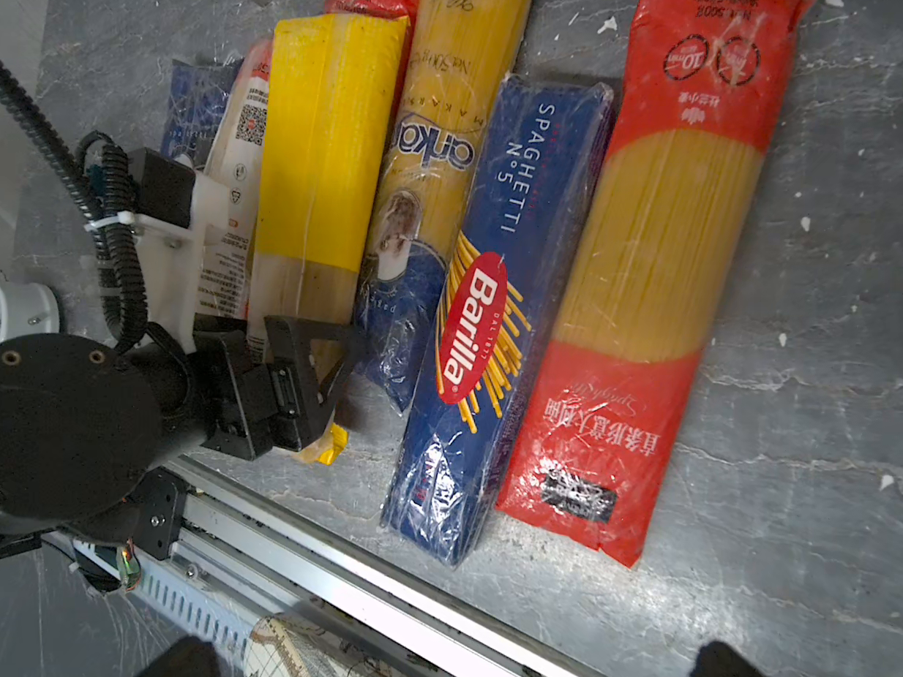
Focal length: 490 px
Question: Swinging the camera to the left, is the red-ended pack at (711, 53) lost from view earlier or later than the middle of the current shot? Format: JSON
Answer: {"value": "earlier"}

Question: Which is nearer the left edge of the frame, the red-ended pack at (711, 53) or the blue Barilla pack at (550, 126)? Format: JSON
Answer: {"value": "the blue Barilla pack"}

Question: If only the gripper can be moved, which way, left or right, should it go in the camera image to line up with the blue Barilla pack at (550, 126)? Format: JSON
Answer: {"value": "right"}

